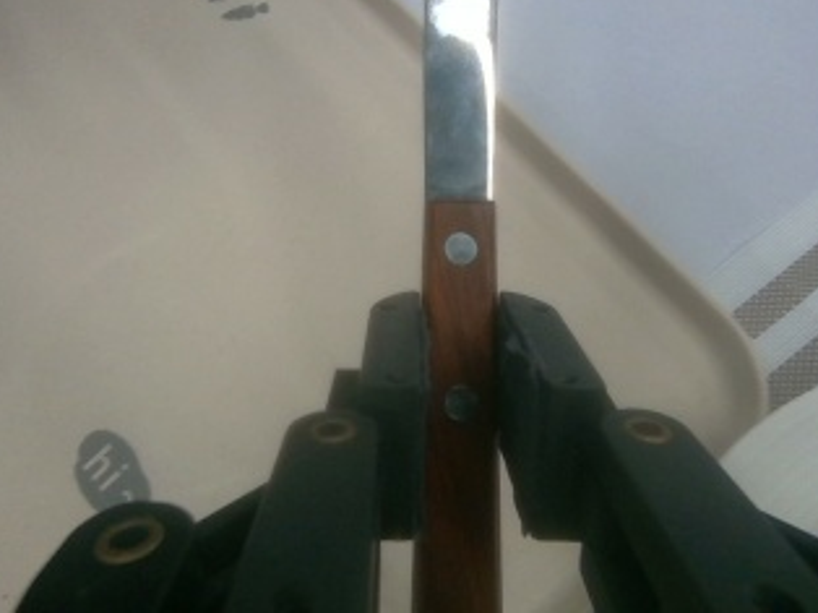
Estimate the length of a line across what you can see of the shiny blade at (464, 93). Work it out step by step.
Physical span ≈ 1.1 cm
Opposite edges: (425, 93), (493, 93)
Span in the image = 493 − 425 = 68 px
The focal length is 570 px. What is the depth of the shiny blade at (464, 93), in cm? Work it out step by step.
Distance = focal length × physical span ÷ span in the image = 570 × 1.1 ÷ 68 = 9.2 cm
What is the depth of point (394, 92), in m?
0.227
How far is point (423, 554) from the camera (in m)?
0.085
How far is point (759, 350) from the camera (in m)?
0.191
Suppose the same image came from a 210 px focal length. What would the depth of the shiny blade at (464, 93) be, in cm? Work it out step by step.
Distance = focal length × physical span ÷ span in the image = 210 × 1.1 ÷ 68 = 3.4 cm
